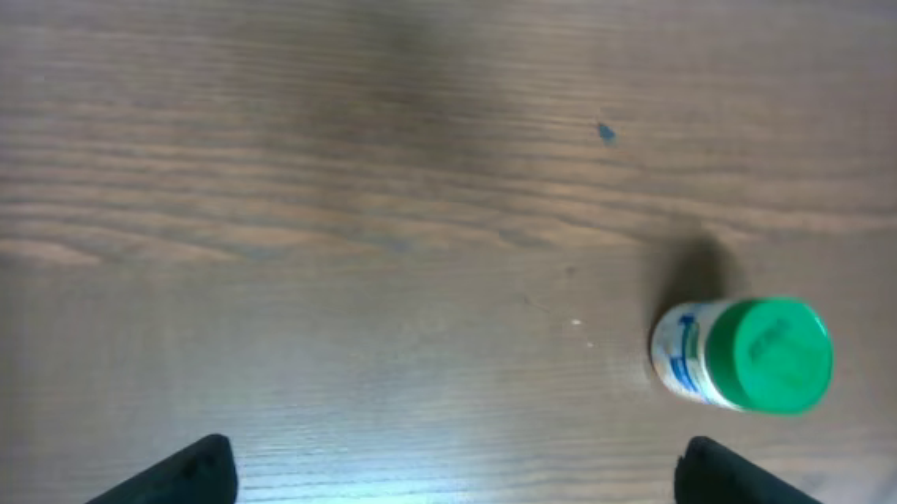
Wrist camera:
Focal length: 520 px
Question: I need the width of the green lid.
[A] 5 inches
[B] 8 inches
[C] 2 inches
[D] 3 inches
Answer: D

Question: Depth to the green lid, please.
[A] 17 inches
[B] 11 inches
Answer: B

